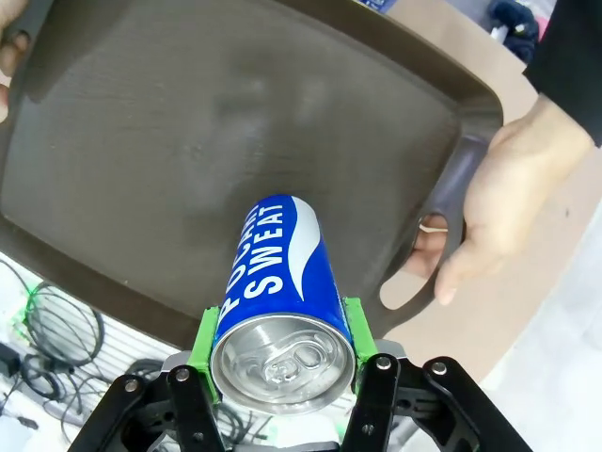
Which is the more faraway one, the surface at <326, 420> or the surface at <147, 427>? Of the surface at <326, 420> and the surface at <147, 427>, the more distant from the viewpoint is the surface at <326, 420>.
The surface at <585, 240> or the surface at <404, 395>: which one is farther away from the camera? For the surface at <585, 240> versus the surface at <404, 395>, the deeper object is the surface at <585, 240>.
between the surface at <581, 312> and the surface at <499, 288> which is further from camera As for the surface at <581, 312> and the surface at <499, 288>, the farther away is the surface at <581, 312>.
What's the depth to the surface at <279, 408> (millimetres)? The range from the camera to the surface at <279, 408> is 123 mm.
